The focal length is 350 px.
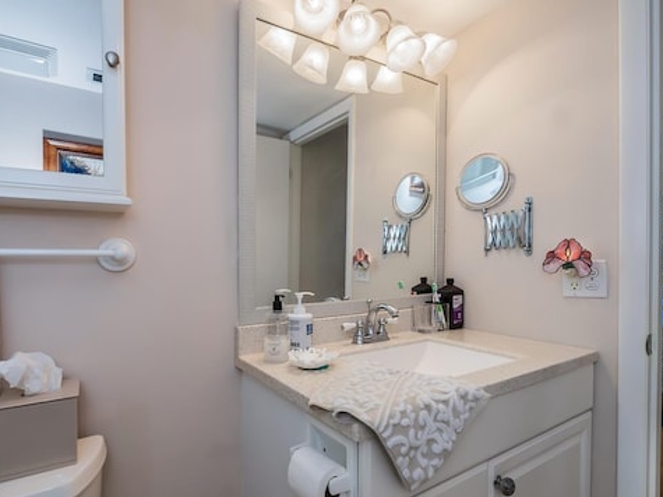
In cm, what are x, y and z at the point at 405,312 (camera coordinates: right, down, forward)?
(28, 25, 138)

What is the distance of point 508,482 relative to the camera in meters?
0.82

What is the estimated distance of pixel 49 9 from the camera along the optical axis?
77 cm

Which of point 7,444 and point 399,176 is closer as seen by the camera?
point 7,444

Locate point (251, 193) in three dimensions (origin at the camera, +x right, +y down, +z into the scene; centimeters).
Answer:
(-25, -17, 104)

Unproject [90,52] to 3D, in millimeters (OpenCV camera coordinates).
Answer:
(-589, -474, 806)

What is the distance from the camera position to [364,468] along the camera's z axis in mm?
594

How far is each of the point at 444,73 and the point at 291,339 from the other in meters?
1.33

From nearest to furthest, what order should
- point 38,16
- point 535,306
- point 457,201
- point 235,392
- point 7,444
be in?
point 7,444
point 38,16
point 235,392
point 535,306
point 457,201

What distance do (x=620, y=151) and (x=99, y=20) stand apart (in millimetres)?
1475

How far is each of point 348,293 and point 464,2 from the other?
1.16 metres

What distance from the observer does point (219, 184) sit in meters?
1.01

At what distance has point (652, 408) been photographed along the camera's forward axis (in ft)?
3.49

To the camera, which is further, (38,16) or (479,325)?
(479,325)

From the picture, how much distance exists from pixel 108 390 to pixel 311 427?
1.78 feet

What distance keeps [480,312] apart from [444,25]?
3.84ft

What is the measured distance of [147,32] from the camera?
911 millimetres

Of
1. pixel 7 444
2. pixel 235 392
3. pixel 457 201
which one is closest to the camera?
pixel 7 444

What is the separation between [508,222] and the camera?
1.36m

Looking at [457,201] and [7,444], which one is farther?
[457,201]

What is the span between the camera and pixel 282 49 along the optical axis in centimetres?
113

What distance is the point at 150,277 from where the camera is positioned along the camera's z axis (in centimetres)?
89

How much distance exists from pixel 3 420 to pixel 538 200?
5.19 feet
